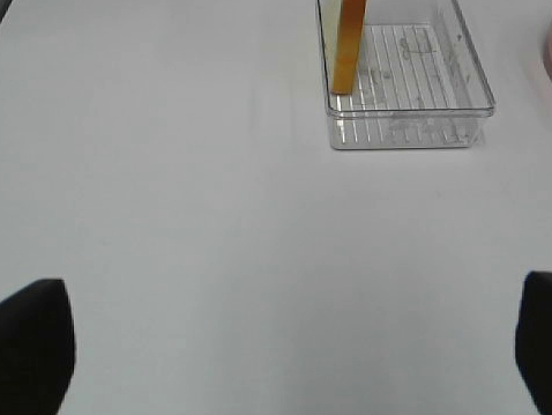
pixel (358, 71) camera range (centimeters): 53.8
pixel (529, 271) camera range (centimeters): 40.5
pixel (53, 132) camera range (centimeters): 49.3
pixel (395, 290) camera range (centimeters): 39.7
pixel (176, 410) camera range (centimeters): 35.4
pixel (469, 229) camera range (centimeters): 42.6
